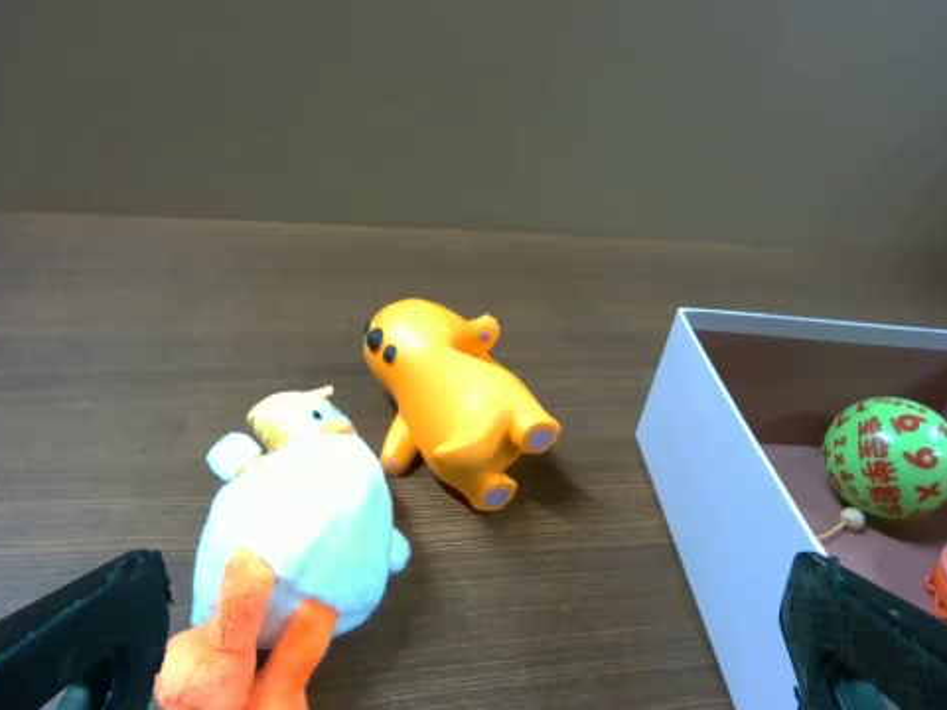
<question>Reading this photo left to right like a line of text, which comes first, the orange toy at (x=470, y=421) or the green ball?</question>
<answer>the orange toy</answer>
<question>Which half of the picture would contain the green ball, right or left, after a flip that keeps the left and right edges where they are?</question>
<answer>right</answer>
